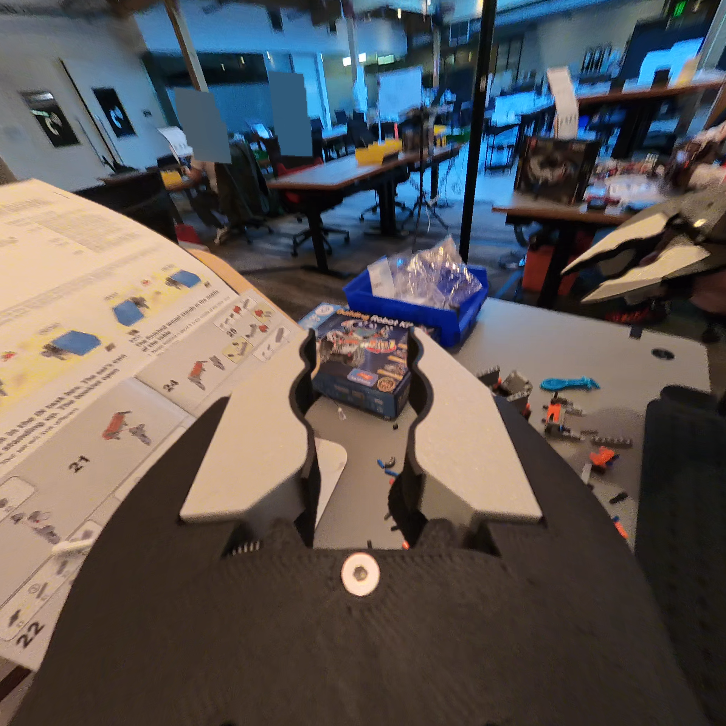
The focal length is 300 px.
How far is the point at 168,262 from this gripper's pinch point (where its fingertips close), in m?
0.333

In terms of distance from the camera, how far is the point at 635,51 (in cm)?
389.9

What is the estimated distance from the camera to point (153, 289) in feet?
1.113

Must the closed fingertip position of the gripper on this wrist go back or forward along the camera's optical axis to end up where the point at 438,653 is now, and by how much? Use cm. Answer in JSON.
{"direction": "back", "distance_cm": 11.0}

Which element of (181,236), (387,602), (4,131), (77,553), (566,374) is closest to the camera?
(387,602)

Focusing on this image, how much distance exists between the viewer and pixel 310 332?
0.131 m

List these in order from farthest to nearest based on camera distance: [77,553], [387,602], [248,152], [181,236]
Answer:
[181,236] → [248,152] → [77,553] → [387,602]

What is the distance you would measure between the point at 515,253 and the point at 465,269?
2.308m

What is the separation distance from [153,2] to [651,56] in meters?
7.062

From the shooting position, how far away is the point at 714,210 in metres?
0.296

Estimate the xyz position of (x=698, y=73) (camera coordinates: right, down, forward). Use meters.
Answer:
(2.061, -1.776, 1.869)

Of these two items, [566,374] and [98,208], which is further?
[566,374]

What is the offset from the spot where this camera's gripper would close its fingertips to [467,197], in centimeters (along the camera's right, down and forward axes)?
(51.9, -80.6, 135.7)

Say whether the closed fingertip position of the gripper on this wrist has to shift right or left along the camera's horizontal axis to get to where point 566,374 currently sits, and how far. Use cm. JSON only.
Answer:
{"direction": "right", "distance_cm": 38.8}

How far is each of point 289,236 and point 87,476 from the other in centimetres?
395.3

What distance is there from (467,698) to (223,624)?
0.111 feet

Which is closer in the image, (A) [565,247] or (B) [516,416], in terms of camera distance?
(B) [516,416]

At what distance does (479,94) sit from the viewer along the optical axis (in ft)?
4.126

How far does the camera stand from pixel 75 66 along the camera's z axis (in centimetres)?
490.0

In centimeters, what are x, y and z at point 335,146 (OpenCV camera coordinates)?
(-38.6, -304.8, 428.8)

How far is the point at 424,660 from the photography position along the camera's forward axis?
0.041 metres

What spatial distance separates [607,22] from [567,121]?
4865 mm

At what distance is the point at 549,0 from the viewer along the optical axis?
4454 millimetres

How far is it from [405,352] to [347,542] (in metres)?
0.332

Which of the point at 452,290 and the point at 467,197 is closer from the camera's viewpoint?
the point at 452,290

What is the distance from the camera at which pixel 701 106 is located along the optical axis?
3.185 m

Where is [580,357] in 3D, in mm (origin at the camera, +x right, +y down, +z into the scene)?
(435, -12, 609)
